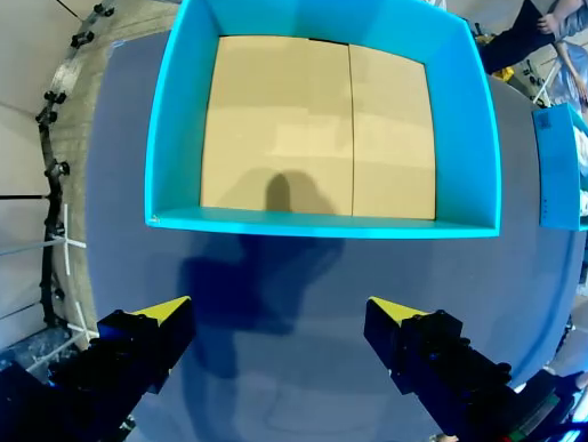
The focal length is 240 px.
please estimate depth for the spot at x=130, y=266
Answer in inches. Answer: roughly 12.7 in
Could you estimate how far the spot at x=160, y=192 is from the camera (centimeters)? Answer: roughly 19.5 cm
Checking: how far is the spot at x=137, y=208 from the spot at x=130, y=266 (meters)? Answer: roughly 0.098 m
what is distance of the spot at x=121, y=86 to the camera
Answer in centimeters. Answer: roughly 29.1 cm
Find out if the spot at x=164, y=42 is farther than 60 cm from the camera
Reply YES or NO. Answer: NO
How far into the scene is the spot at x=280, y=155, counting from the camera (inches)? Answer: roughly 12.6 in
